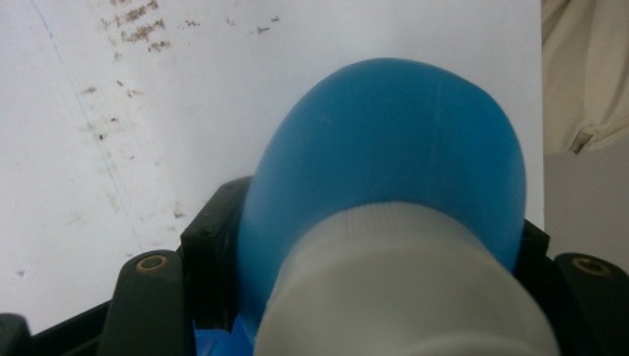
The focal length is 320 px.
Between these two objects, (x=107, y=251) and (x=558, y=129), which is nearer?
(x=107, y=251)

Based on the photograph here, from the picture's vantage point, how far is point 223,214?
9.7 cm

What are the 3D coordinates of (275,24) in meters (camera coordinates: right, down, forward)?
(-0.025, -0.098, 0.204)

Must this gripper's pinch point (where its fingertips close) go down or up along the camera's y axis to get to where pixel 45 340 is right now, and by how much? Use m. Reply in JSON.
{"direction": "down", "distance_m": 0.030}

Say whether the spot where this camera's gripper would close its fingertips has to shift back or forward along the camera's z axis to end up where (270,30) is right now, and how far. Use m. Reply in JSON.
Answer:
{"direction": "forward", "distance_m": 0.092}

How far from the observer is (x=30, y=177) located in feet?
0.776

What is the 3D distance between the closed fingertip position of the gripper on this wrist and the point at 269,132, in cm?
12.3

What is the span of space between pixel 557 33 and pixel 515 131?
229 millimetres

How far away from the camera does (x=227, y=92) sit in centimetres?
21.6

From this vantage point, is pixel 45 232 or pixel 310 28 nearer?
pixel 310 28

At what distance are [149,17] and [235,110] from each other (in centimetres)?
7.9

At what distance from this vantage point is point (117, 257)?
0.252 m

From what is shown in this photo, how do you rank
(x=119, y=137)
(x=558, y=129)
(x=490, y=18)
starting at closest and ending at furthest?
(x=490, y=18)
(x=119, y=137)
(x=558, y=129)

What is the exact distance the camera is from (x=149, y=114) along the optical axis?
222 millimetres

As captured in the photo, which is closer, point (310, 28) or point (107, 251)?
point (310, 28)

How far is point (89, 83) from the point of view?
0.714 feet

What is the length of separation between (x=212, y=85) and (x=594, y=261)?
211mm

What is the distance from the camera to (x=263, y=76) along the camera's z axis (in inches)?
8.39

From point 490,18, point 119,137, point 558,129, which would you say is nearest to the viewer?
point 490,18

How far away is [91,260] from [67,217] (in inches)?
1.51

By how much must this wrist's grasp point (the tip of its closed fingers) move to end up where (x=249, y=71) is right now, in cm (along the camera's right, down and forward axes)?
(-5.2, -7.8, 9.9)

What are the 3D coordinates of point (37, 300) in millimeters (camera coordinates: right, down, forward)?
(-230, 101, 265)

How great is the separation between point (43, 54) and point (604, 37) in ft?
1.632

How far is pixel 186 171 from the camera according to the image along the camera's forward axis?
9.12 inches

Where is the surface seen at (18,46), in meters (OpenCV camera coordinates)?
(-0.197, -0.088, 0.213)

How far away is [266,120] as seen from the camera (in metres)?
0.221

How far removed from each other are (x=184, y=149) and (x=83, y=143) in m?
0.073
